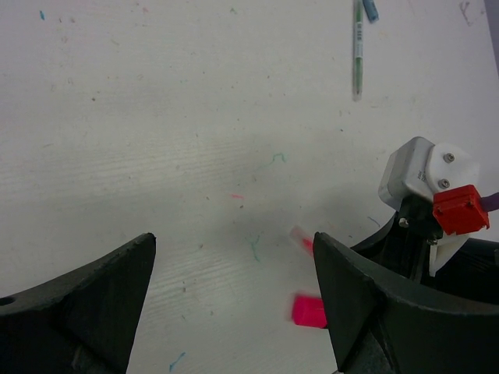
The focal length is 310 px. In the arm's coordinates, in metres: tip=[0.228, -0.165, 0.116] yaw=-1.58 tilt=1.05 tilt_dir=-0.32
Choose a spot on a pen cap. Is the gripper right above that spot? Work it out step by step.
Pen cap: at (307, 313)
Where the gripper would land: (177, 235)
Error right in the image ~ 0.121 m
Error up in the image ~ -0.073 m
Image right, in the arm's axes = (cos(yaw), sin(yaw)) = (cos(-1.58), sin(-1.58)) = (-0.009, -1.000)
Image up, in the arm's axes = (-sin(yaw), cos(yaw)) = (1.000, -0.009)
Move = error right * image right + error up * image up = 0.121 * (-0.009, -1.000) + (-0.073) * (1.000, -0.009) = (-0.074, -0.120) m
New position = tip + move = (0.228, -0.165) + (-0.074, -0.120) = (0.154, -0.285) m
Length of the move = sqrt((-0.074)**2 + (-0.120)**2) = 0.141 m
Lined up (within 0.02 m)? 0.141 >= 0.02, so no
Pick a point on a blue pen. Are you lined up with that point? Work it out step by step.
Blue pen: at (375, 15)
Where the gripper would land: (177, 235)
Error right in the image ~ 0.245 m
Error up in the image ~ 0.280 m
Image right, in the arm's axes = (cos(yaw), sin(yaw)) = (cos(-1.58), sin(-1.58)) = (-0.009, -1.000)
Image up, in the arm's axes = (-sin(yaw), cos(yaw)) = (1.000, -0.009)
Move = error right * image right + error up * image up = 0.245 * (-0.009, -1.000) + 0.280 * (1.000, -0.009) = (0.278, -0.248) m
New position = tip + move = (0.228, -0.165) + (0.278, -0.248) = (0.506, -0.413) m
Length of the move = sqrt(0.278**2 + (-0.248)**2) = 0.373 m
Lined up (within 0.02 m)? 0.373 >= 0.02, so no
